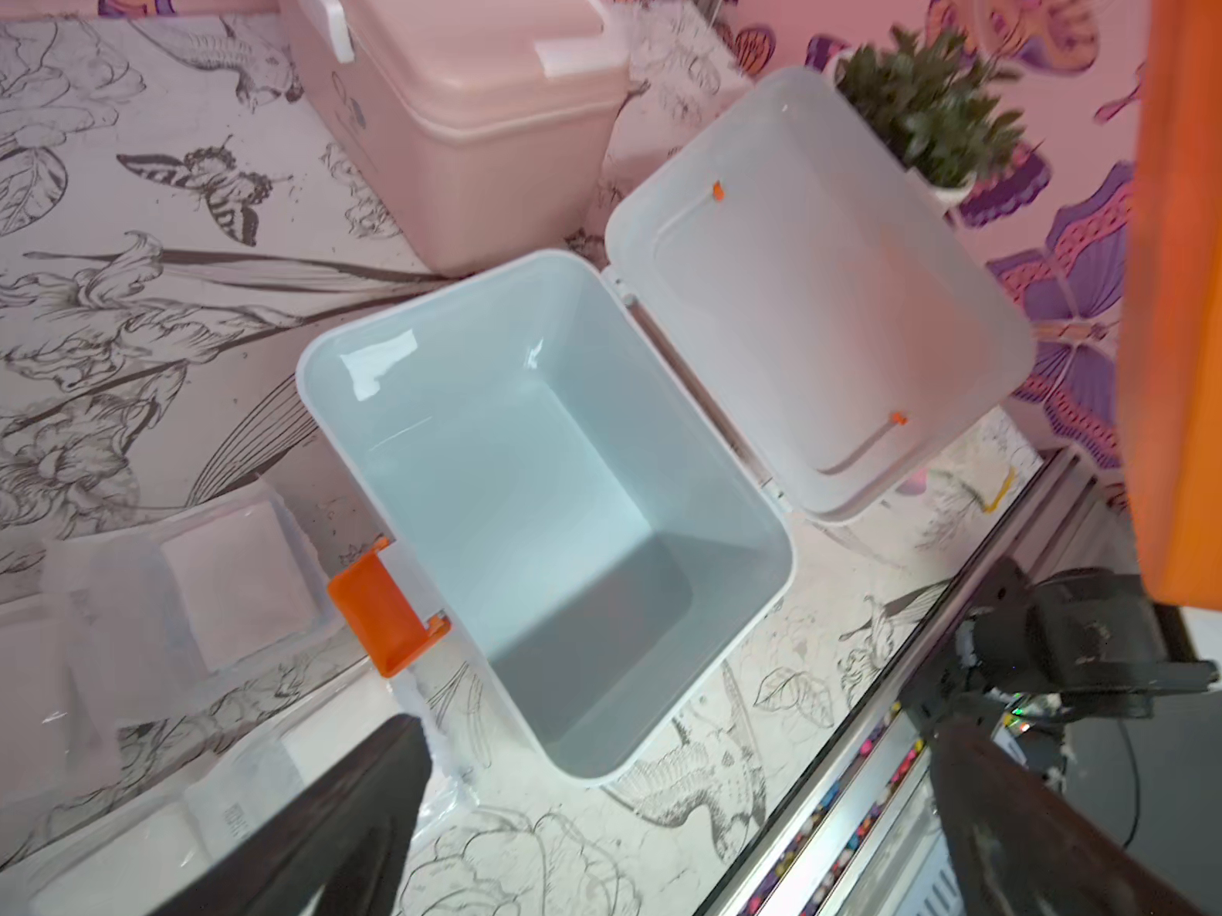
| width across the lid @ (848, 336) | 23.1 cm |
